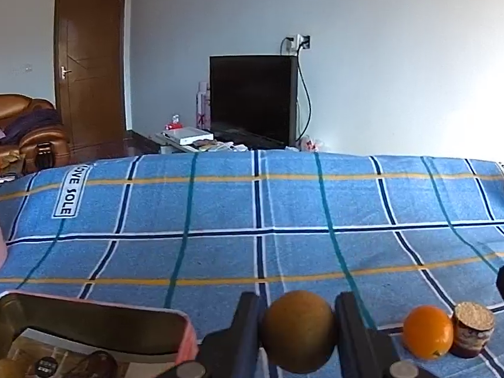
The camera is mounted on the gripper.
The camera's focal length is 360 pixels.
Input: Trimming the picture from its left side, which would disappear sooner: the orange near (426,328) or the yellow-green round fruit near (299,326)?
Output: The yellow-green round fruit.
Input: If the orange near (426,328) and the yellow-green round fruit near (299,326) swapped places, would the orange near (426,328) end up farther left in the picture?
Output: Yes.
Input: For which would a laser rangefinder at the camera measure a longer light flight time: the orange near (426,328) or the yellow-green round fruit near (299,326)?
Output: The orange.
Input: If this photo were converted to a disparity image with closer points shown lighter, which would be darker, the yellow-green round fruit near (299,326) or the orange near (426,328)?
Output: The orange.
